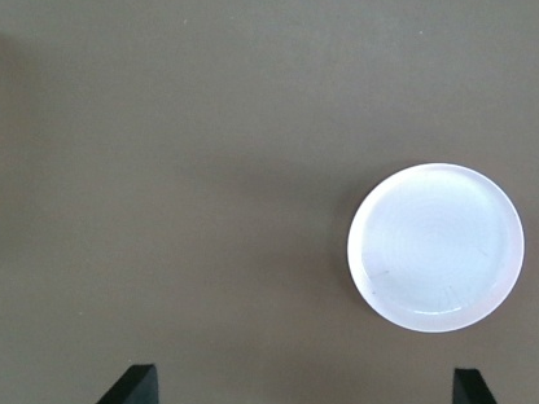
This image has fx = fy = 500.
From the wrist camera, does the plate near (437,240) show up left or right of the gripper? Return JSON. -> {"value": "right"}
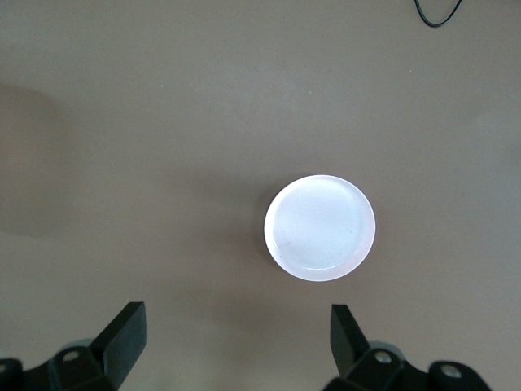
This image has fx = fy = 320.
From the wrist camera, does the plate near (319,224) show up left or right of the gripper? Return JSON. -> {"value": "right"}
